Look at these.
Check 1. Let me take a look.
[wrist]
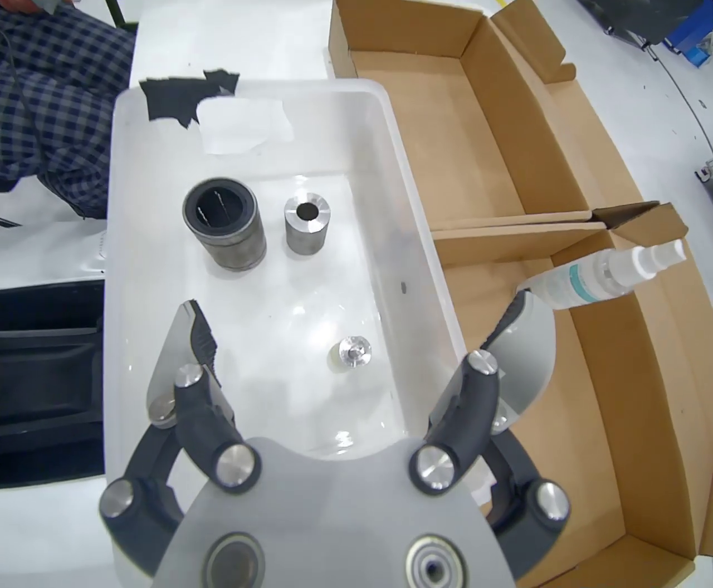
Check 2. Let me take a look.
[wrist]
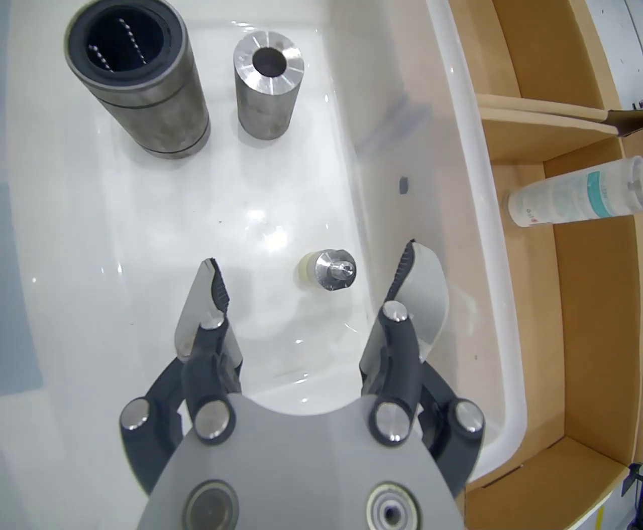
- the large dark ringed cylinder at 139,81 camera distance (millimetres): 95
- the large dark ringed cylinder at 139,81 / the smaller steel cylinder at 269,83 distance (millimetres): 62
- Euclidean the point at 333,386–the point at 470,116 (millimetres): 190
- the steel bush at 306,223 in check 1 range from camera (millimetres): 219
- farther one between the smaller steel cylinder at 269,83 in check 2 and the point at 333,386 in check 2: point at 333,386 in check 2
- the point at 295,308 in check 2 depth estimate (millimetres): 179
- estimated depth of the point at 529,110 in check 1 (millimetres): 294
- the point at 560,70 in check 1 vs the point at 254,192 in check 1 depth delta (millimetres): 138
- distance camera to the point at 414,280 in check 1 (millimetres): 192
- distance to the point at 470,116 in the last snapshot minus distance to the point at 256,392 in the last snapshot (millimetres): -77
